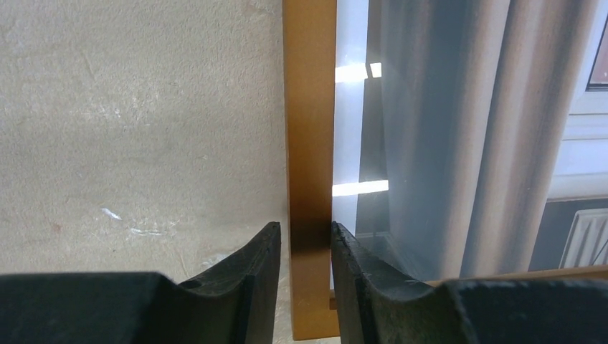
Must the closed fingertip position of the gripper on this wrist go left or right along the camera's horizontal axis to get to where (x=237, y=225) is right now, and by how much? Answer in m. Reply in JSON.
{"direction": "left", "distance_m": 0.036}

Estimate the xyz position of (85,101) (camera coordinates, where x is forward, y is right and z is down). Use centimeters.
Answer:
(13.2, -9.7, -3.2)

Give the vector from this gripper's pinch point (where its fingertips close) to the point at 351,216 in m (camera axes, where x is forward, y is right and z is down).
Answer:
(0.013, 0.023, -0.006)

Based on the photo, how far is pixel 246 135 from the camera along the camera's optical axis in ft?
0.480

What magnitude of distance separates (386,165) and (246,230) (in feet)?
0.260

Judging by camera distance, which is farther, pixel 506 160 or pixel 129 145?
pixel 506 160

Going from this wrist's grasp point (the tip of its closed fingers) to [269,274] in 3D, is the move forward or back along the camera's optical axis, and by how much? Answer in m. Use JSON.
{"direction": "back", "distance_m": 0.052}

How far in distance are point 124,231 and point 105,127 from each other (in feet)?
0.172

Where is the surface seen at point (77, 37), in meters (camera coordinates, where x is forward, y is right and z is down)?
(0.124, -0.094, -0.056)

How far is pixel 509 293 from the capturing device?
0.109 ft

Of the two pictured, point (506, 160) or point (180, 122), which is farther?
point (506, 160)

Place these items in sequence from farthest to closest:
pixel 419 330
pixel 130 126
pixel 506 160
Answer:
pixel 506 160, pixel 130 126, pixel 419 330

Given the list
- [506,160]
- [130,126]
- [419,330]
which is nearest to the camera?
[419,330]

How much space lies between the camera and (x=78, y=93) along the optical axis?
0.131m

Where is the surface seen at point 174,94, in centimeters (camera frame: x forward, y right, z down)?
(13.6, -6.0, -3.6)

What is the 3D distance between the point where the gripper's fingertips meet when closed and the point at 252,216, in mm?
31

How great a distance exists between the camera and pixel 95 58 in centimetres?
12.8

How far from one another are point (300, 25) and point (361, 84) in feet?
0.123

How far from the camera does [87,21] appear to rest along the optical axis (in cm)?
12.3

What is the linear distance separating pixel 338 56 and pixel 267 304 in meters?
0.103

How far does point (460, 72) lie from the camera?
14.3 centimetres

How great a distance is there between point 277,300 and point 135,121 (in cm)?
12.2

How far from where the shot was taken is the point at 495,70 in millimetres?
145

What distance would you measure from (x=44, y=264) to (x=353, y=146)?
0.166 meters

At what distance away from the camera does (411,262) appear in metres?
0.174

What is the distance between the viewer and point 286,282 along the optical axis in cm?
17.7

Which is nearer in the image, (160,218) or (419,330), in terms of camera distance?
(419,330)
